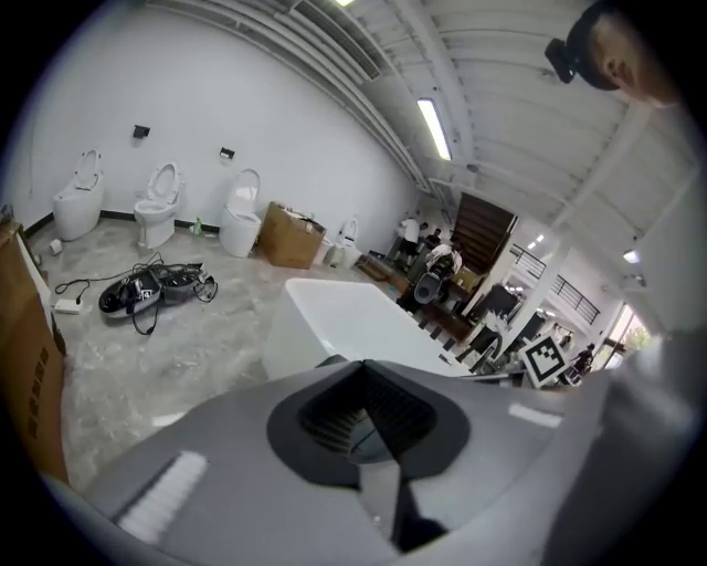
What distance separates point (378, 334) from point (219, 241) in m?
2.112

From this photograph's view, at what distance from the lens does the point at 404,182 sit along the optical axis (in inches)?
141.07

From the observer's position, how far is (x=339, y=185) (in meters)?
2.603

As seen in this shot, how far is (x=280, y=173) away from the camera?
190.3cm

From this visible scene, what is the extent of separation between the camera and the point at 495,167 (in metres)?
1.726

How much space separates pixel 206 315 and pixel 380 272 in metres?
3.204

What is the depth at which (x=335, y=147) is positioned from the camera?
2.144 metres

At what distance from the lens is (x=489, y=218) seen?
2955 millimetres

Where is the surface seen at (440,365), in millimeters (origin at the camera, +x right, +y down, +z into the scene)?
(461, 465, 813)

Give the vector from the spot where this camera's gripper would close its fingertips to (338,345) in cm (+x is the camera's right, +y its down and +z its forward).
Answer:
(-13.1, 36.8, 94.7)

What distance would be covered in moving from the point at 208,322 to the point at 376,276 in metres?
2.964

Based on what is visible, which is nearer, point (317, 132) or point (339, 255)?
point (317, 132)

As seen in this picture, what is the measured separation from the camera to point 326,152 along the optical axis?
2.108 m

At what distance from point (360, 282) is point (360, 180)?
1892 millimetres

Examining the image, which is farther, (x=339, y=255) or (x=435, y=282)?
(x=339, y=255)

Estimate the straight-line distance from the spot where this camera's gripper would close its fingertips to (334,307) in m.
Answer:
0.867

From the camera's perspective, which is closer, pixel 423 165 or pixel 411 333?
pixel 411 333

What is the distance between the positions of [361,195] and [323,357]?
3.182 metres

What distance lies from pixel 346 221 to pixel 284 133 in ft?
6.103

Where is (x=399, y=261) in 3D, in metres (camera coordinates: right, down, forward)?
(1.193, -0.578, 4.610)

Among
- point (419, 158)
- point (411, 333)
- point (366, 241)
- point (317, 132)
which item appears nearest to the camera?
point (411, 333)

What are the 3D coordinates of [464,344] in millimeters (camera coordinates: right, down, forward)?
(1722, 1006, 2313)

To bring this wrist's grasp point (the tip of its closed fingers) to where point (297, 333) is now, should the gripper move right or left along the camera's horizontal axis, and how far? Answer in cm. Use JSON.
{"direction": "left", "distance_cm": 23.1}

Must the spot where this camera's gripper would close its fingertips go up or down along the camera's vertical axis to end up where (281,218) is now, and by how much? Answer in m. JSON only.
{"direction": "up", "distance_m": 0.821}

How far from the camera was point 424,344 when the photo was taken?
35.22 inches

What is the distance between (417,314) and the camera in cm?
280.6

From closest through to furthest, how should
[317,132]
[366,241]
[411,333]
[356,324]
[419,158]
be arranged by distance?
[411,333] → [356,324] → [317,132] → [419,158] → [366,241]
